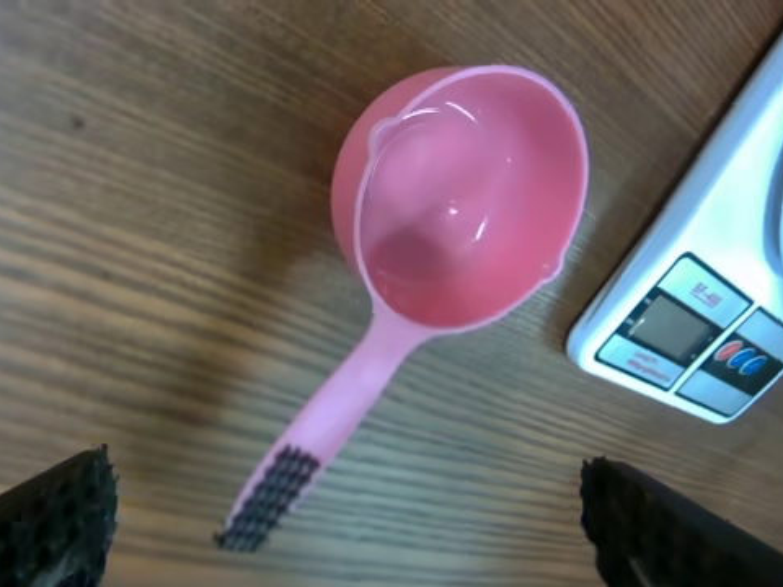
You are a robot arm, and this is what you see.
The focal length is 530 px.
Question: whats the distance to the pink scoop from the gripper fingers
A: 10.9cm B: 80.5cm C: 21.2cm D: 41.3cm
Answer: A: 10.9cm

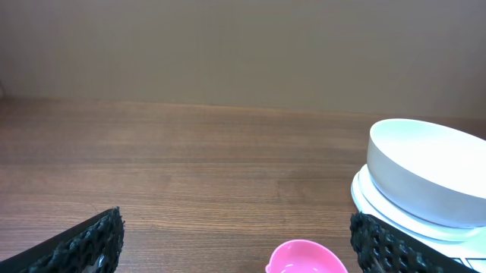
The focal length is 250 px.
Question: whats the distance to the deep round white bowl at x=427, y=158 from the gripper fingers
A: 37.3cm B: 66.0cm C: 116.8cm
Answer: A: 37.3cm

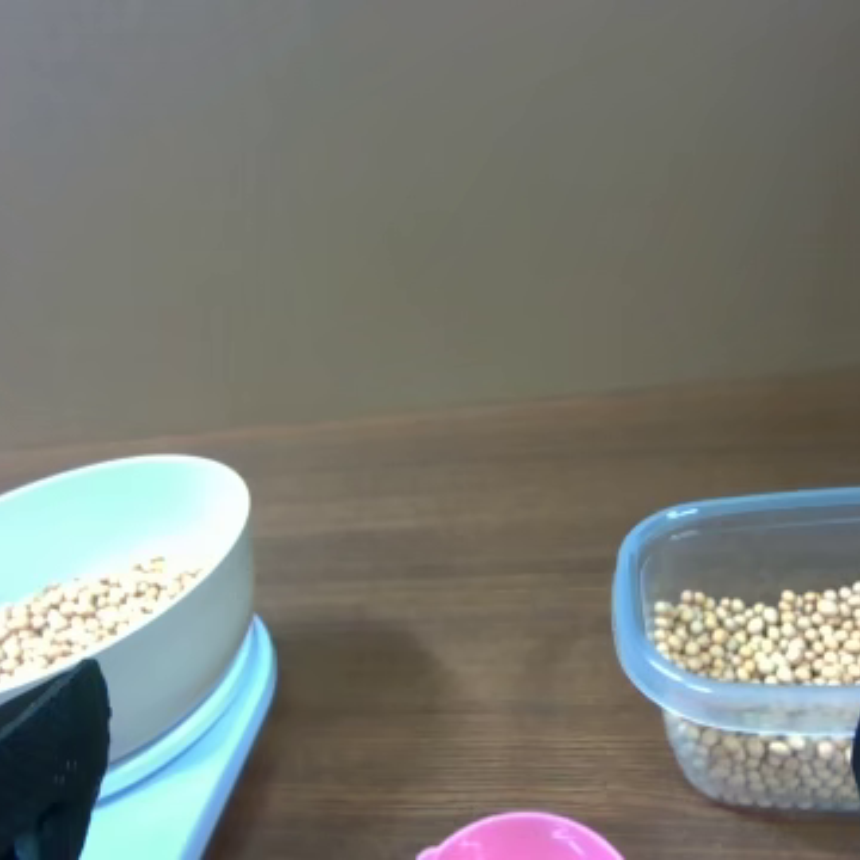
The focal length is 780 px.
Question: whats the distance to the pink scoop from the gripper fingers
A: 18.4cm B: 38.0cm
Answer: A: 18.4cm

